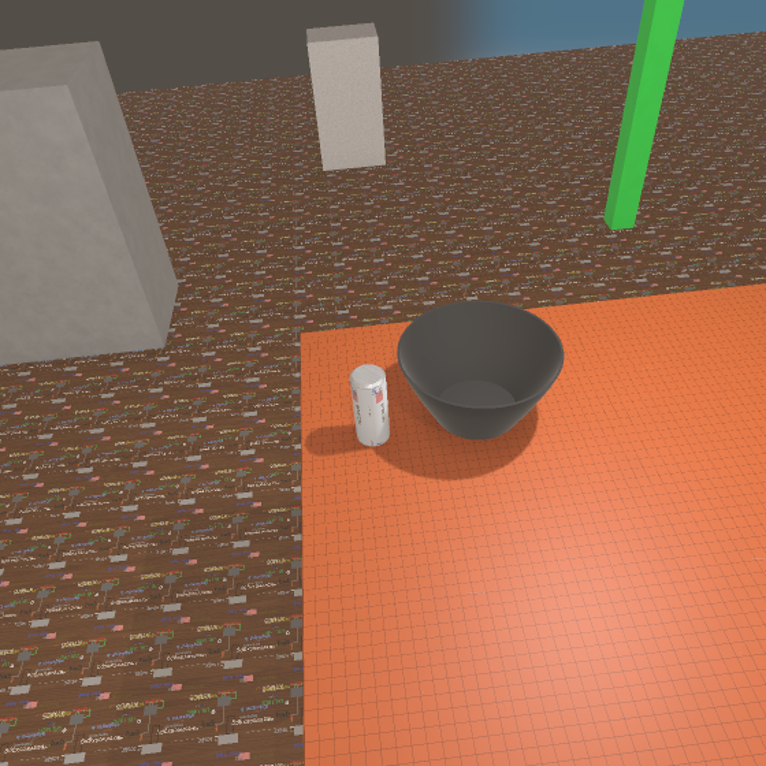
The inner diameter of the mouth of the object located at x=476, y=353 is 24.4 centimeters.
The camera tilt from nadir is 47°.
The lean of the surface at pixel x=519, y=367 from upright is 25°.
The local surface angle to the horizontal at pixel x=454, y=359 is 64°.
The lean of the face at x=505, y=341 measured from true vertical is 24°.
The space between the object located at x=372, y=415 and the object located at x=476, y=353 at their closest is 2.5 centimeters.
